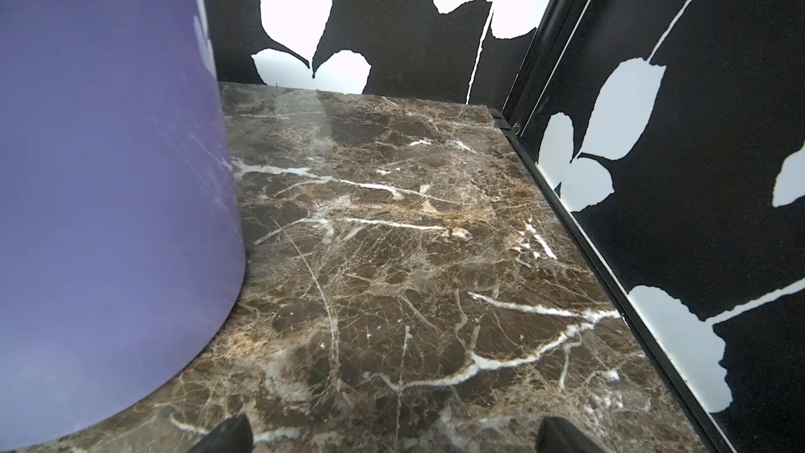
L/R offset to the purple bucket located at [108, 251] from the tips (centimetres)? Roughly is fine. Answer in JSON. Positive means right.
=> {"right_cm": -9}
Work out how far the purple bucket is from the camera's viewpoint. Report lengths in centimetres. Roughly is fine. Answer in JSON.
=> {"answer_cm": 9}
